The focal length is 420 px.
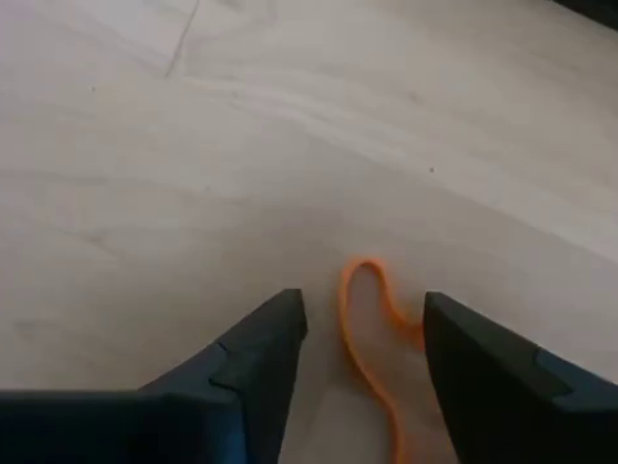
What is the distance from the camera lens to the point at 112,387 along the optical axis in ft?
0.32

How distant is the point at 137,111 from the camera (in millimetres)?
99

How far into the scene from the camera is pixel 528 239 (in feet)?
0.35

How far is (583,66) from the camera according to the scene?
0.353ft

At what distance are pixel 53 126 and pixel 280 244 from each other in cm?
5.9

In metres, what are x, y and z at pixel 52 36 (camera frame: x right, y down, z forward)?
(-0.060, -0.045, 0.098)

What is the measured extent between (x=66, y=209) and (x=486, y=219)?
10.2cm

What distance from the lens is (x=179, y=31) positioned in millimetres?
100

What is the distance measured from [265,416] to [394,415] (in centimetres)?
4.7

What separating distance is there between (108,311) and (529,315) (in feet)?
0.34

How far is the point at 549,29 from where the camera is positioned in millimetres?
107

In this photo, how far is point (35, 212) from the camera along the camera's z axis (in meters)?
0.10

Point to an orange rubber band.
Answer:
[349, 338]

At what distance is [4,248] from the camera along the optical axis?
0.10 m

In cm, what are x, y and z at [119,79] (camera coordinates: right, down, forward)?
(-4.5, -3.6, 9.9)
